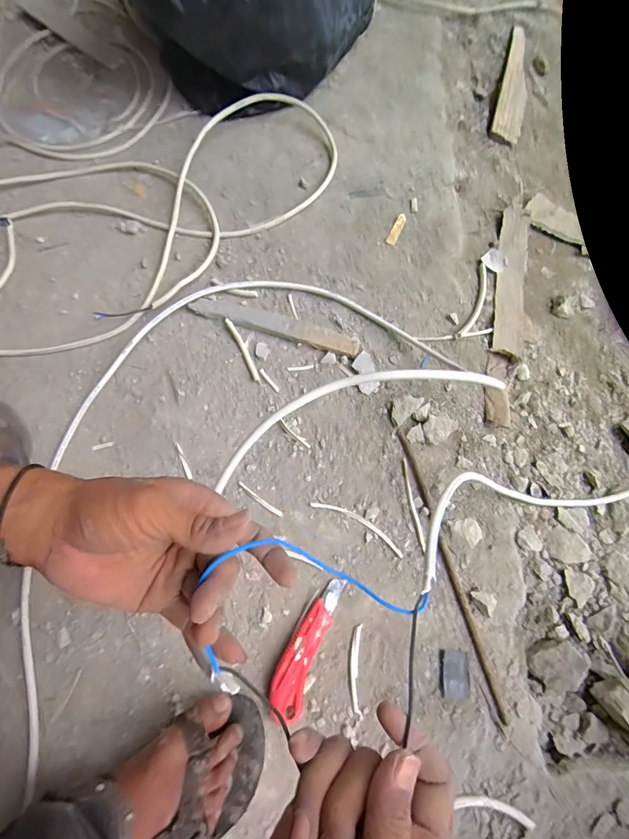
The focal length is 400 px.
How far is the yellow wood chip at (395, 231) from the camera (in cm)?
65.8
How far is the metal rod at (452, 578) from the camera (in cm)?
50.4
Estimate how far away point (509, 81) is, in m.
0.772
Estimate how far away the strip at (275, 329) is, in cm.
59.7
